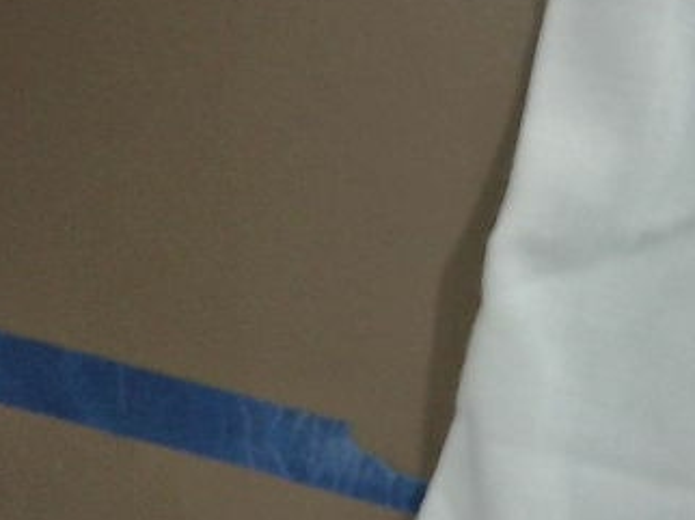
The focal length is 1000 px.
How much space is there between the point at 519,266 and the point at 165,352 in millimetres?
51

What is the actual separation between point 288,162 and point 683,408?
6.6cm

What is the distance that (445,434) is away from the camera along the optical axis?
0.478ft

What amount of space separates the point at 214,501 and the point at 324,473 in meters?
0.016

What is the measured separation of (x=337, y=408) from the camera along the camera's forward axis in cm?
14.5

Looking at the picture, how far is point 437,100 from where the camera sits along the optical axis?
13.8cm

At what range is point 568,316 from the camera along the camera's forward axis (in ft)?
0.462

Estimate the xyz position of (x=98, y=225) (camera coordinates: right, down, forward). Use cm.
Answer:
(-3.4, -0.5, 14.1)

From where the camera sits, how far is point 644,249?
5.49 inches

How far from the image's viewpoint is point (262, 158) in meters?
0.139

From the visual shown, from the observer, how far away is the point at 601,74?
0.445 ft

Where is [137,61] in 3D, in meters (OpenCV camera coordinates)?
(-0.029, -0.027, 0.137)

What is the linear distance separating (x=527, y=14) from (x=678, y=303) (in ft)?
0.151

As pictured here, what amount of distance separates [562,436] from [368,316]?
0.106 feet

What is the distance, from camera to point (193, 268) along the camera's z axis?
14.2cm

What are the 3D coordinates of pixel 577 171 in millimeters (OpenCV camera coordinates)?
(32, -12, 138)

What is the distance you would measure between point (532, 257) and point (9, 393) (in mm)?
75

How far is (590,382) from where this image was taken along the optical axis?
142 mm
